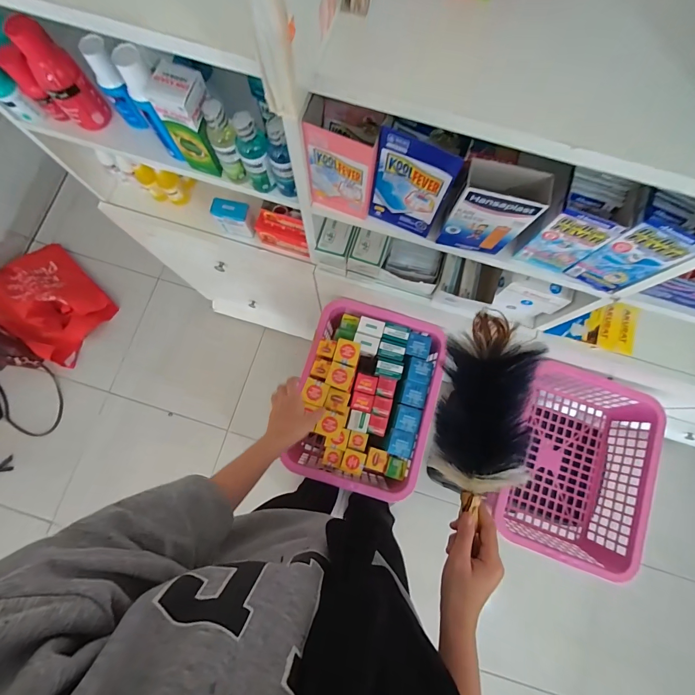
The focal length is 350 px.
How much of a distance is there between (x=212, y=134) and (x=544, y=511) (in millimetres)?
1054

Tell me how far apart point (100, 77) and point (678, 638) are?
91.13 inches

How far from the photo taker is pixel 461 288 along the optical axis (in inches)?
28.45

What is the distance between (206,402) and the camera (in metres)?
1.39

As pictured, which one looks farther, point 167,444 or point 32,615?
point 167,444

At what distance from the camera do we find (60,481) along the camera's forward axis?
128.6 centimetres

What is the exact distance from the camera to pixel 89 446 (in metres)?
1.34

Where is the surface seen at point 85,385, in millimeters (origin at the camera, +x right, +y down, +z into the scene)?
(-1039, 152, 1369)

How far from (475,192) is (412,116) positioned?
12.5 cm

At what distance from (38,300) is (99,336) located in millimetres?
222

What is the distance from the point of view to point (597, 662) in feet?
4.66

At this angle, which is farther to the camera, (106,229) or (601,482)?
(106,229)

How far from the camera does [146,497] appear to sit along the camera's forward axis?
0.39m

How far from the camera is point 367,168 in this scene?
0.43 meters

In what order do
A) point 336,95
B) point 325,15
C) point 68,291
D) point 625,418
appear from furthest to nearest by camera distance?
1. point 68,291
2. point 625,418
3. point 336,95
4. point 325,15

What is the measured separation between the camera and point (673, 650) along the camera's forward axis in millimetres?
1293

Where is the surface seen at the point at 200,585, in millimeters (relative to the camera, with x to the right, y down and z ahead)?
(-103, 168, 243)

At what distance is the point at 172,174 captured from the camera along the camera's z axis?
0.69 m

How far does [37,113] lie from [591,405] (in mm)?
1304

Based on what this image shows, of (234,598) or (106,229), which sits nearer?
(234,598)

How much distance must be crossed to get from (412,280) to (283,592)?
56.1 centimetres

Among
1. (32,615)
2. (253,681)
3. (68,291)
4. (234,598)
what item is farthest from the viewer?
(68,291)

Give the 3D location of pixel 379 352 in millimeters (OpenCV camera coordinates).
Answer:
(75, 12, 815)
